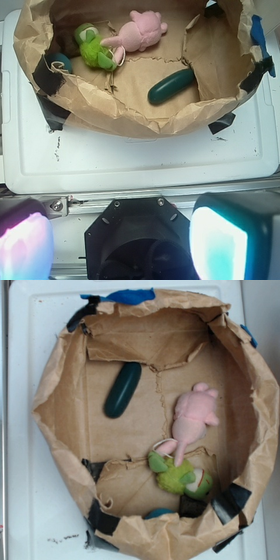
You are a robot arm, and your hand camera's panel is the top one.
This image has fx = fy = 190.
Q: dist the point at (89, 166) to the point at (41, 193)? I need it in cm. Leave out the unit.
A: 8.1
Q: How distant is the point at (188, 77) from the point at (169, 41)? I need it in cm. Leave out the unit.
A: 7.0
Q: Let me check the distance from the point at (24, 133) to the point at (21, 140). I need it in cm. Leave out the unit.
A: 1.2
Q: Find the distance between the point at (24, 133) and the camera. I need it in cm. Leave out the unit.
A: 26.4
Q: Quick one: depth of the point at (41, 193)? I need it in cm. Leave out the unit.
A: 25.9
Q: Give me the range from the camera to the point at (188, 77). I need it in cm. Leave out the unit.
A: 27.2
